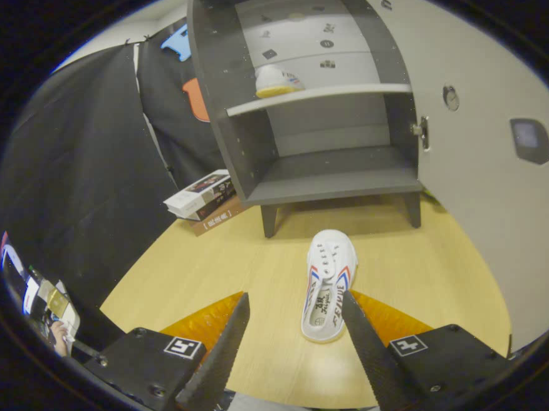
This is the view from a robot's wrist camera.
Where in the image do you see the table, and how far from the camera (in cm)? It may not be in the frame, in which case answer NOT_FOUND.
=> (184, 269), 45.3 centimeters
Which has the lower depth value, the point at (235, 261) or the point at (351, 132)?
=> point at (235, 261)
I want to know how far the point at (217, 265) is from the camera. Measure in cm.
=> 44.0
